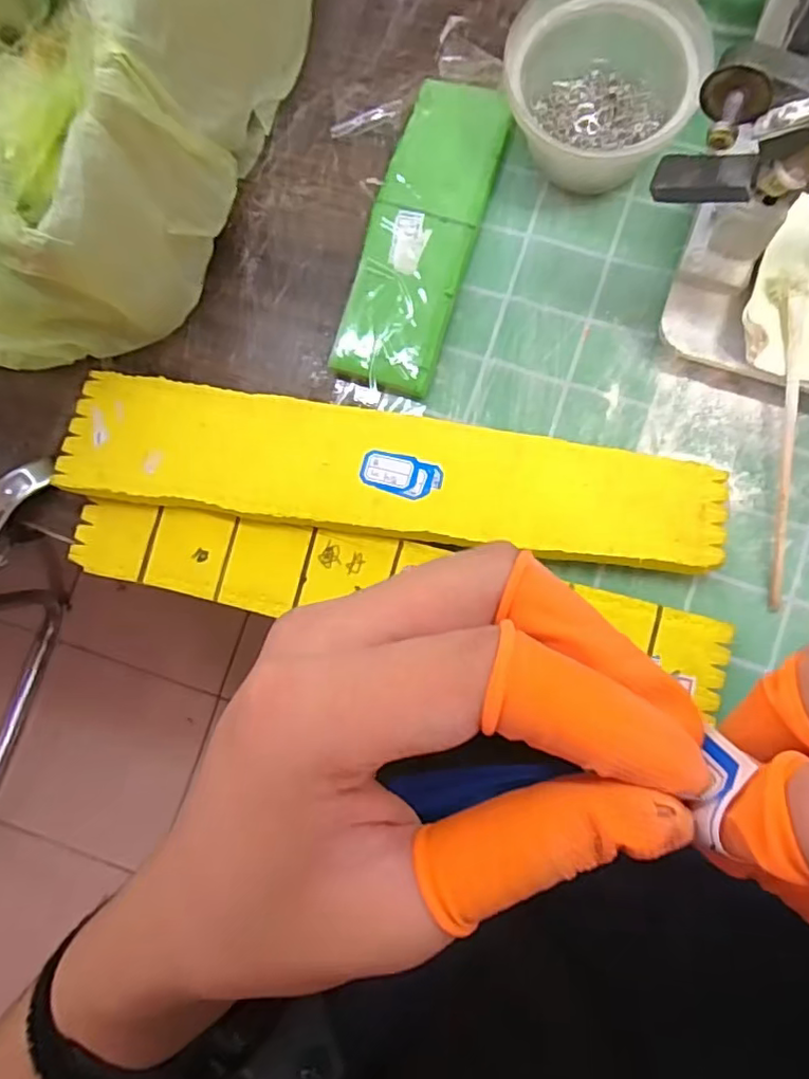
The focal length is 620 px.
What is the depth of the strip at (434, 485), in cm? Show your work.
Opposite edges: (67, 427), (729, 521)
Real span ≈ 35.5 cm
Span in the image = √((729 − 67)² + (521 − 427)²) = 669 px
Distance = focal length × real span ÷ span in the image = 620 × 35.5 ÷ 669 = 32.9 cm
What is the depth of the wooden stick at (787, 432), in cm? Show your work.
Opposite edges: (791, 291), (779, 609)
Real span ≈ 16.0 cm
Span in the image = √((791 − 779)² + (609 − 291)²) = 318 px
Distance = focal length × real span ÷ span in the image = 620 × 16.0 ÷ 318 = 31.2 cm
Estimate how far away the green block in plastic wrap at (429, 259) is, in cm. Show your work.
Opposite edges: (468, 83), (372, 385)
Real span ≈ 17.9 cm
Span in the image = √((468 − 372)² + (385 − 83)²) = 317 px
Distance = focal length × real span ÷ span in the image = 620 × 17.9 ÷ 317 = 35.0 cm
